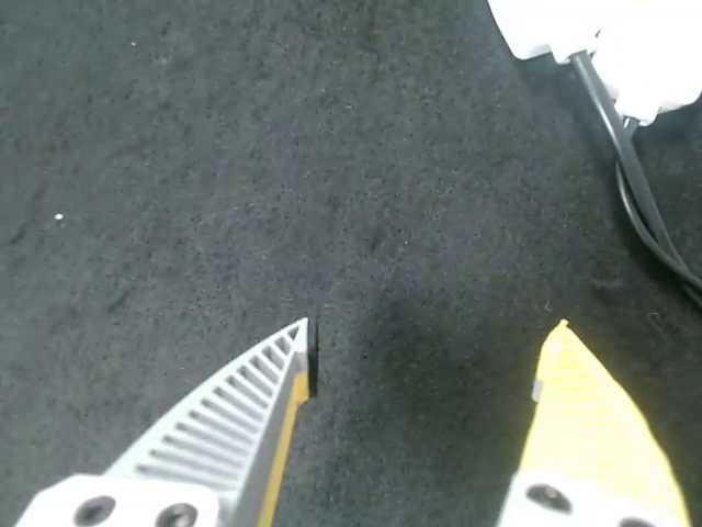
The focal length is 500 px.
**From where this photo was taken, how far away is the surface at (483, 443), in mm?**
150 mm

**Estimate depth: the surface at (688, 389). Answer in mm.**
149 mm

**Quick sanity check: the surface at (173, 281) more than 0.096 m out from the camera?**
Yes

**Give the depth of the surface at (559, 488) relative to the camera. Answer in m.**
0.074 m

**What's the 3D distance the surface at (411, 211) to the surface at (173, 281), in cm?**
7.9 cm

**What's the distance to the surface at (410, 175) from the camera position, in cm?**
15.8 cm

